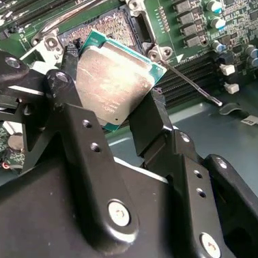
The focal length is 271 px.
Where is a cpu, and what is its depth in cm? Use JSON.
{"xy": [114, 85], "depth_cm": 14.4}
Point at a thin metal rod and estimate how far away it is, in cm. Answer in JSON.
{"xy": [191, 84], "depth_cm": 23.9}
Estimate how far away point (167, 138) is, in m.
0.120
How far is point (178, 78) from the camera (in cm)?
24.2
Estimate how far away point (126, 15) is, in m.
0.210
